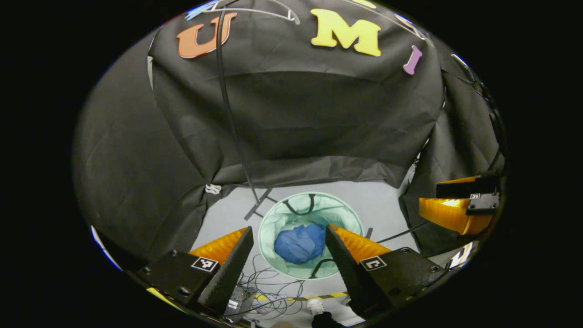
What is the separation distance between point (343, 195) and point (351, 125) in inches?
20.72

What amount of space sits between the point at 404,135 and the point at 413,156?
0.776 feet

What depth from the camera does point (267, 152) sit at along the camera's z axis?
758mm

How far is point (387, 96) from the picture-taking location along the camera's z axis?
1.683 ft

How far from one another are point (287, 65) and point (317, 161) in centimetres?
60.0

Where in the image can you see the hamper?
(277, 214)

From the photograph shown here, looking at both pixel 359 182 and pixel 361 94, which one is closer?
pixel 361 94

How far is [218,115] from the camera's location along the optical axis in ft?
1.87

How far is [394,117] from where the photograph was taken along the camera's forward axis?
59.9cm

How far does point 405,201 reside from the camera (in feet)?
2.54

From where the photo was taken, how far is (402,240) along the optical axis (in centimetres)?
64.5

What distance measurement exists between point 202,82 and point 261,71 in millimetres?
261

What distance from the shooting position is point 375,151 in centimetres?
79.9

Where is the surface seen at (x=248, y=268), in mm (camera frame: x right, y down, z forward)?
(-235, 631, 599)

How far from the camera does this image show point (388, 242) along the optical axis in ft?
2.16

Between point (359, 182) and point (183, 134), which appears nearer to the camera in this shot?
point (183, 134)

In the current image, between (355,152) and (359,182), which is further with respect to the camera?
(359,182)

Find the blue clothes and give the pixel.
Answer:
[300,243]

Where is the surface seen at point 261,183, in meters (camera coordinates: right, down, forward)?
(-0.199, 0.115, 0.957)
